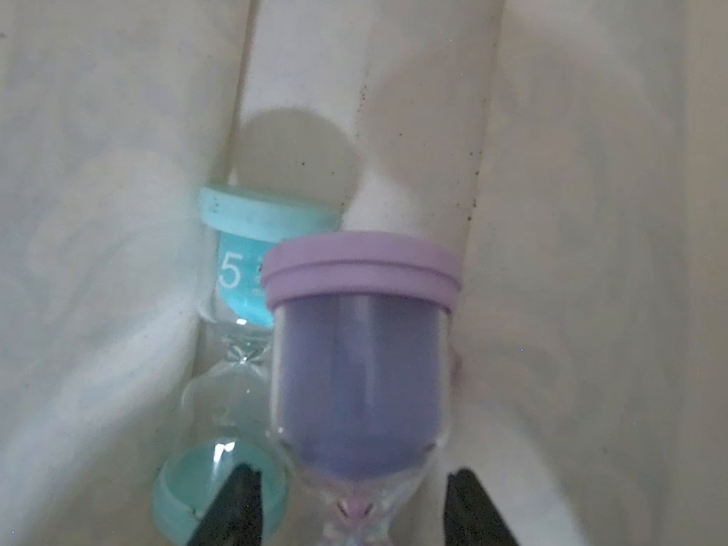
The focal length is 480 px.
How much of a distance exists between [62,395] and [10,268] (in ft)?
0.116

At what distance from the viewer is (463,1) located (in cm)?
14.4

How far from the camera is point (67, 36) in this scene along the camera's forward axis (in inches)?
3.68

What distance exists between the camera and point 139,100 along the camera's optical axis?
117 mm

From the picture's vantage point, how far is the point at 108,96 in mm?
107

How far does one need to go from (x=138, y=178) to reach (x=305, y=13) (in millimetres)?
75

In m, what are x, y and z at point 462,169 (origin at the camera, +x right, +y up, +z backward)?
(0.032, 0.032, -0.154)

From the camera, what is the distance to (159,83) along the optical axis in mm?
122

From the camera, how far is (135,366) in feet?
0.465

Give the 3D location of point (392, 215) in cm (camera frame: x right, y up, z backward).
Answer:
(0.9, 1.8, -15.9)

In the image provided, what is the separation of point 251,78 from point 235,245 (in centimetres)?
5.6

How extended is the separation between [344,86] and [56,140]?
8.7 cm

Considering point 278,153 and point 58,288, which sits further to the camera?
point 278,153

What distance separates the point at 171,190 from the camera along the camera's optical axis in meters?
0.138

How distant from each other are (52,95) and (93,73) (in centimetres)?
1.1

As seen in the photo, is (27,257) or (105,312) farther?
(105,312)

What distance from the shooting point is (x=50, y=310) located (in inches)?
4.27

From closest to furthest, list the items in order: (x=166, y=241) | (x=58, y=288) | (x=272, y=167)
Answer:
1. (x=58, y=288)
2. (x=166, y=241)
3. (x=272, y=167)

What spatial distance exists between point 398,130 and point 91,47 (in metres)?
0.089

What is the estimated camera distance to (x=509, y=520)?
134mm

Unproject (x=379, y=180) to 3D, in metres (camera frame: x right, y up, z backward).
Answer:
(0.005, 0.029, -0.158)

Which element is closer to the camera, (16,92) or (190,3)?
(16,92)

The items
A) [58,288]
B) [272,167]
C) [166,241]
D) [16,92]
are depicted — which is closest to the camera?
[16,92]
